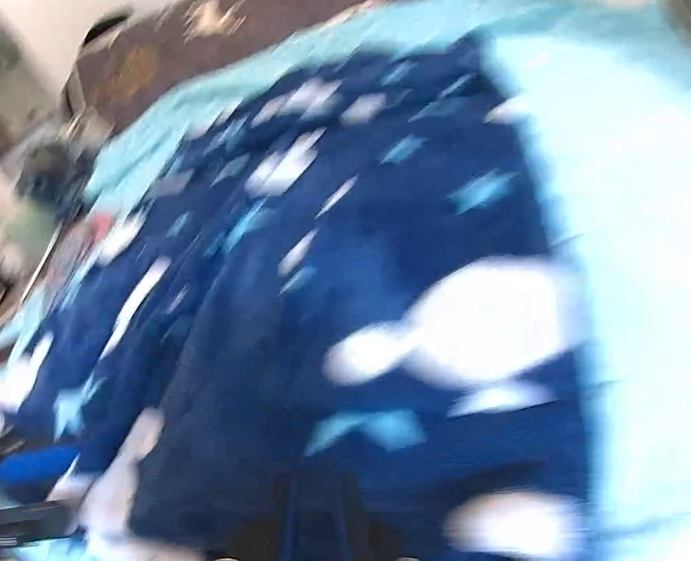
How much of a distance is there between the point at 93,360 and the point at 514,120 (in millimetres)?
363

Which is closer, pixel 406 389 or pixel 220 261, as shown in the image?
pixel 406 389

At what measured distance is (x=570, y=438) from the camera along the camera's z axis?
0.120 m

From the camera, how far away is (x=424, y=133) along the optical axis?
30.6 cm

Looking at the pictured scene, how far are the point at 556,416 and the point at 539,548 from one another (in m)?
0.046

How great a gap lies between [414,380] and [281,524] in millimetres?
84

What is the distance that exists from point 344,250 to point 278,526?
0.161 m

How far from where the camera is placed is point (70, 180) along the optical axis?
1.192m

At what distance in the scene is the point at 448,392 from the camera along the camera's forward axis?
0.480 ft

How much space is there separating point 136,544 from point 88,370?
0.152 m

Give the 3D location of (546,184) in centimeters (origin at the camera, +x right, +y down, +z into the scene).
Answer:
(11.8, -6.2, 23.1)

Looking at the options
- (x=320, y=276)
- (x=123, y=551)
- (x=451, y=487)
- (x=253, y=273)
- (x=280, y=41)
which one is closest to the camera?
(x=451, y=487)

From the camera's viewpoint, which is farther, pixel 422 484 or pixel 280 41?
pixel 280 41

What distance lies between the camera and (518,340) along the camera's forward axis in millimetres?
153

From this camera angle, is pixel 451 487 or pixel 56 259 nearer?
pixel 451 487

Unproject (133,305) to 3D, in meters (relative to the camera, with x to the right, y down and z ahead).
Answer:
(-0.160, 0.013, 0.295)

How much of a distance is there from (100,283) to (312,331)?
26.0 cm

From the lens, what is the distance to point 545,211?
0.209m

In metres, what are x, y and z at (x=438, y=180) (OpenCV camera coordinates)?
(0.054, -0.061, 0.244)

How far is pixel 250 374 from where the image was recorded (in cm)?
19.1

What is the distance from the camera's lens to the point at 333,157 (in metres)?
0.332

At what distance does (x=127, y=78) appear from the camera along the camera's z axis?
1298 millimetres

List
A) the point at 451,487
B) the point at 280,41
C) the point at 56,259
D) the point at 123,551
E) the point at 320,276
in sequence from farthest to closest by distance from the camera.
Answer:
1. the point at 280,41
2. the point at 56,259
3. the point at 320,276
4. the point at 123,551
5. the point at 451,487
